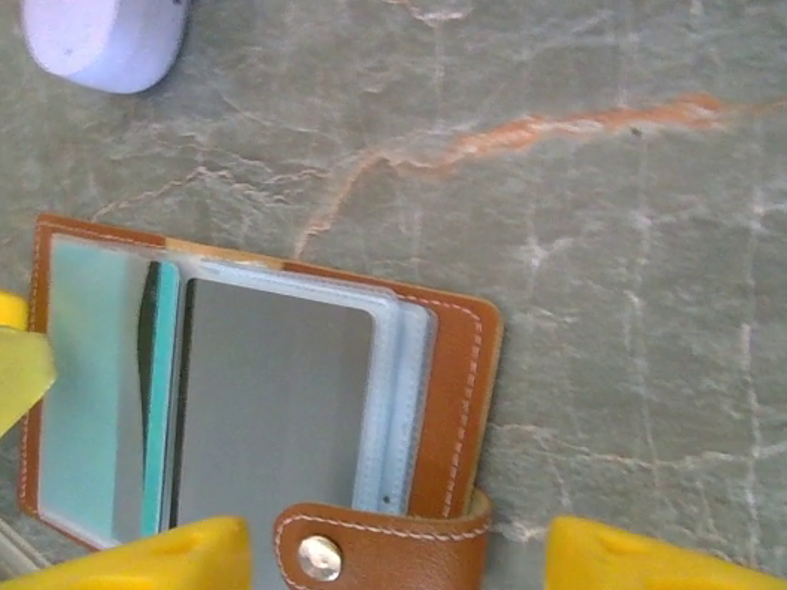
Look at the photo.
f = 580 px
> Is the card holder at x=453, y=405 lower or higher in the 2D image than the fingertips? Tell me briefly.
The card holder at x=453, y=405 is higher in the 2D image.
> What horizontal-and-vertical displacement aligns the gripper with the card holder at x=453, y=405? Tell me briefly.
About 12 millimeters to the right and 4 millimeters up.
